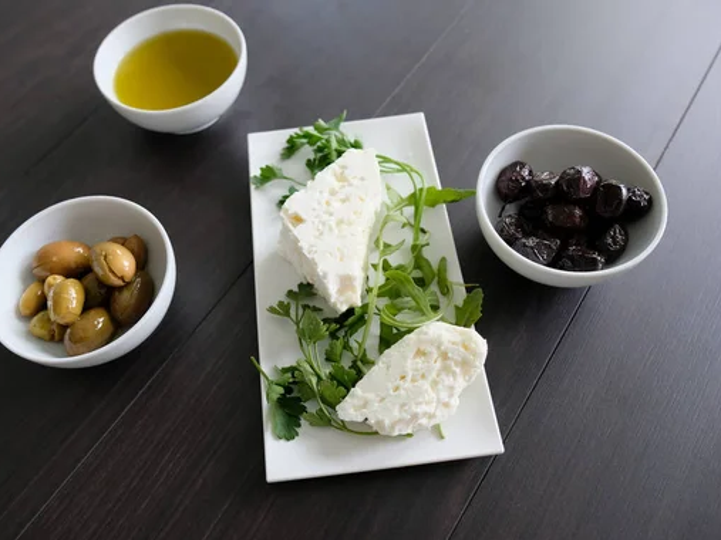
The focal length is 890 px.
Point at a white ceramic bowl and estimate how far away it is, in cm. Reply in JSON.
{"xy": [558, 159], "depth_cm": 55.6}
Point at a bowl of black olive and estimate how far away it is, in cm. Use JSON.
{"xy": [569, 205], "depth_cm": 52.4}
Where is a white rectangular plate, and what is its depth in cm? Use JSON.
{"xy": [283, 337], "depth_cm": 52.6}
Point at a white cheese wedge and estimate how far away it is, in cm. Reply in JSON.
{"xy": [334, 228], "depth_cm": 52.3}
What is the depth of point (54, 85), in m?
0.671
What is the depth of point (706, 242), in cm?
55.9
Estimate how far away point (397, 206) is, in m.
0.555
